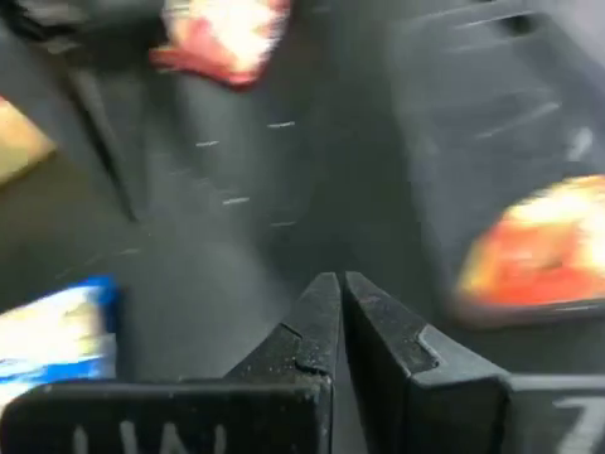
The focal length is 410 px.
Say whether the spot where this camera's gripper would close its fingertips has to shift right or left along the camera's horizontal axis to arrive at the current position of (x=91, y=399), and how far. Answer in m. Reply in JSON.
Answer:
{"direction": "left", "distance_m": 0.030}

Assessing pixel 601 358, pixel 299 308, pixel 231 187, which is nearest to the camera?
pixel 299 308

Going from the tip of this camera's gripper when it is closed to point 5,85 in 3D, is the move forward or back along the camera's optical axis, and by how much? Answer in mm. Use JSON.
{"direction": "forward", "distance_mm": 23}

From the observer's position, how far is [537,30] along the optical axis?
1.106ft

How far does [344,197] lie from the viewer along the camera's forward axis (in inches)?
12.08

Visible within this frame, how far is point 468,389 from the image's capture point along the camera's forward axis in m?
0.045

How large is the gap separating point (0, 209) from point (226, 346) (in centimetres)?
25.2

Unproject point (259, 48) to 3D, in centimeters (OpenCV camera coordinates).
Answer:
(-4.0, -16.6, 38.4)

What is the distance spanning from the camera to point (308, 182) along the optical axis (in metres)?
0.318

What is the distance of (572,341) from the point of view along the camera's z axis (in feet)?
0.779

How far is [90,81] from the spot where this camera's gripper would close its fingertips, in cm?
11.2

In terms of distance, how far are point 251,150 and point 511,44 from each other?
232 mm

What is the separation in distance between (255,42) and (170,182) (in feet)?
0.506

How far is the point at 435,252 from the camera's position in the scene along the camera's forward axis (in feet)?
0.903

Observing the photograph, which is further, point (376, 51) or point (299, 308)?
point (376, 51)

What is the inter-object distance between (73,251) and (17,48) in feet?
0.781

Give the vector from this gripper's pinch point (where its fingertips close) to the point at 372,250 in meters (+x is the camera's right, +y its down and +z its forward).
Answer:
(0.037, -0.002, 0.176)

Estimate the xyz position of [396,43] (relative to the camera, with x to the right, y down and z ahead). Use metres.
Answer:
(0.083, -0.162, 0.363)

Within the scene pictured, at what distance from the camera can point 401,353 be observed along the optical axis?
66 millimetres

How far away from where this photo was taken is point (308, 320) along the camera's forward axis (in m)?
0.077

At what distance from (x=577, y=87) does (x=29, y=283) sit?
0.448 metres

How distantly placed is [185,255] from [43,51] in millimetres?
191

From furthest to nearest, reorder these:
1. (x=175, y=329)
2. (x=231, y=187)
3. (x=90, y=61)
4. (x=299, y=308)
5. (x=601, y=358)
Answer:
1. (x=231, y=187)
2. (x=175, y=329)
3. (x=601, y=358)
4. (x=90, y=61)
5. (x=299, y=308)

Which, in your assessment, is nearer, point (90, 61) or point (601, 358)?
point (90, 61)

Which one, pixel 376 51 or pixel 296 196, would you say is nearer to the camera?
pixel 296 196

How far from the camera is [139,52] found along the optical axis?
16.6 cm

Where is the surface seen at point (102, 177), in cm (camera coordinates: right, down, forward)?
(-7.5, -1.9, 15.5)
